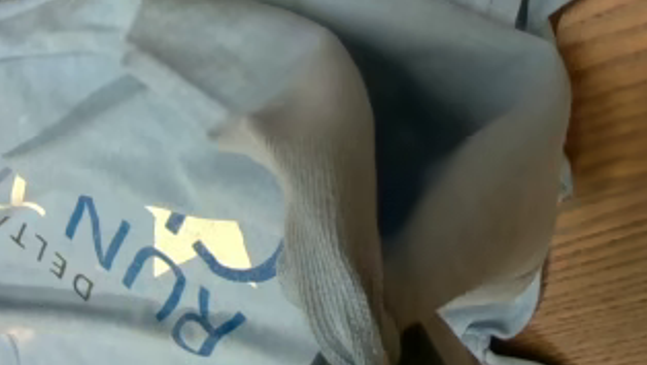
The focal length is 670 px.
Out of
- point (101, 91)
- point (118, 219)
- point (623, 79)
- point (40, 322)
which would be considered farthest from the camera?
point (40, 322)

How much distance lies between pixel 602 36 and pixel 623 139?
0.119 ft

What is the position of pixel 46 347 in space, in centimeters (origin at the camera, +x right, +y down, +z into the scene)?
(-14.4, 8.5, 37.4)

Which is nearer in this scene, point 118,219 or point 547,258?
point 547,258

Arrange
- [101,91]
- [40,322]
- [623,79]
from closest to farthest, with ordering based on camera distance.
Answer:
[623,79] < [101,91] < [40,322]

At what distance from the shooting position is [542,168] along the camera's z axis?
203 millimetres

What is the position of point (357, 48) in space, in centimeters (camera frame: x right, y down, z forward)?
(1.3, -4.9, 24.2)

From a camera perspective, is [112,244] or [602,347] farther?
[112,244]

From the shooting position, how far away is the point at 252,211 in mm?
287

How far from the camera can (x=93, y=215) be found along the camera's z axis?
12.77 inches

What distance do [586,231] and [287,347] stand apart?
136 mm

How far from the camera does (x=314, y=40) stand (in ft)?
0.776

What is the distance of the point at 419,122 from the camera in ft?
0.779

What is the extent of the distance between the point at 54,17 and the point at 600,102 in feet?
0.726

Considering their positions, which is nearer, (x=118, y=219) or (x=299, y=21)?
(x=299, y=21)

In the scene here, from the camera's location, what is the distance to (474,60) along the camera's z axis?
223 mm

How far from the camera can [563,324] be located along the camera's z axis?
9.87 inches

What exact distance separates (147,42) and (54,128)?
0.076 meters

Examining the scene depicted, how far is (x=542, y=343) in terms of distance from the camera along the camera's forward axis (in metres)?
0.257

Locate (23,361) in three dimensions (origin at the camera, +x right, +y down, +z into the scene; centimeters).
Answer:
(-16.2, 9.7, 39.0)

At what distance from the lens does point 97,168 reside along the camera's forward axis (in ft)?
1.013

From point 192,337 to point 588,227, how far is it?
0.606 feet

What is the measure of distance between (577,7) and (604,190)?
6.5 cm
